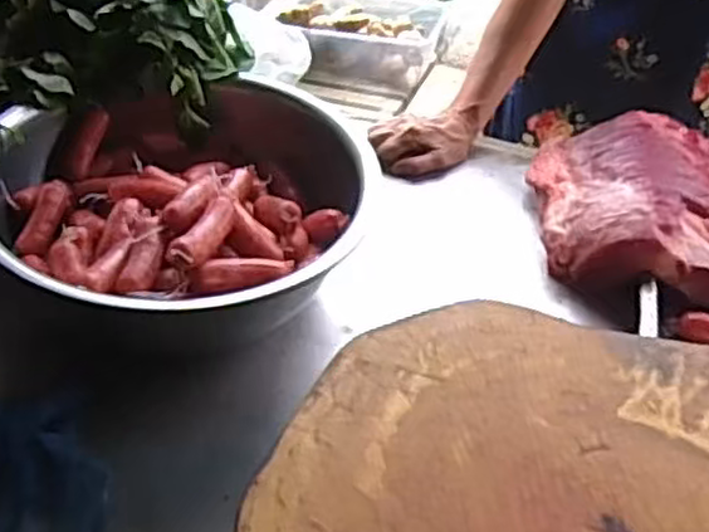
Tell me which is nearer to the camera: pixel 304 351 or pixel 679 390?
pixel 679 390

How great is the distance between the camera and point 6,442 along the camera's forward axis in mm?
619

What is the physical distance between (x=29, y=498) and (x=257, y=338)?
0.803 ft

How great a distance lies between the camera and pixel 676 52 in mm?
1104

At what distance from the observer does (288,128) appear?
849mm

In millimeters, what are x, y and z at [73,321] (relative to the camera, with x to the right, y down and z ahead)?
(-241, 48, 707)

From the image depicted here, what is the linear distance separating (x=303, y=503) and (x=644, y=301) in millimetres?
393

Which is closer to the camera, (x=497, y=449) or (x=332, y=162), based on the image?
(x=497, y=449)

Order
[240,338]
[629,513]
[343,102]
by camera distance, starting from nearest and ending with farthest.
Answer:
[629,513]
[240,338]
[343,102]

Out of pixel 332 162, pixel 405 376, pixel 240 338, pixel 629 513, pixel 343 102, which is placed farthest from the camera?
pixel 343 102

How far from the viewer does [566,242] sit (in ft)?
2.801

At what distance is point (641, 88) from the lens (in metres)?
1.144

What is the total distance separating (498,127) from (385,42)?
0.799 ft

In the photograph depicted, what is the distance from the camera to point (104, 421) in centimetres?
67.2

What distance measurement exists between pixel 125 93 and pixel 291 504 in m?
0.498

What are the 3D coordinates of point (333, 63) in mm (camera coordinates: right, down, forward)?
(-29, -285, 1166)

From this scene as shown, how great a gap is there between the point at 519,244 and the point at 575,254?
10.0 centimetres

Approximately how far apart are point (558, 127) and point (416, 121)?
0.324 meters

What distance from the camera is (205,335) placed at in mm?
754

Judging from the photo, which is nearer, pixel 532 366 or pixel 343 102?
pixel 532 366

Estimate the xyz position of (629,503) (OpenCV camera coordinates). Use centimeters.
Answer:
(16.2, 14.0, 57.0)

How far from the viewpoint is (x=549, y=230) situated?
2.851 ft

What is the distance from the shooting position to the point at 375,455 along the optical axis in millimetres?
572
